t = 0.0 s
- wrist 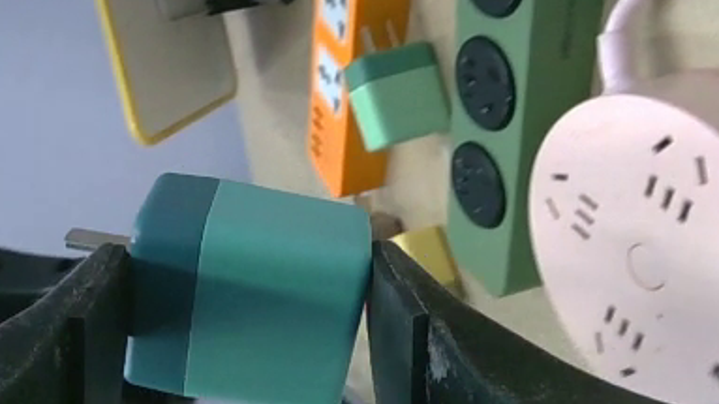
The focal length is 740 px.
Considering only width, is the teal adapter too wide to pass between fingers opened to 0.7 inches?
yep
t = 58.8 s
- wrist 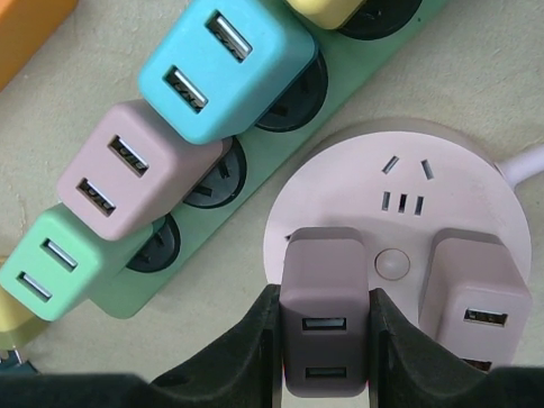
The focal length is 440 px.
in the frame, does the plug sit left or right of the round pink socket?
left
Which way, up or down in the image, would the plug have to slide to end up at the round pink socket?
up
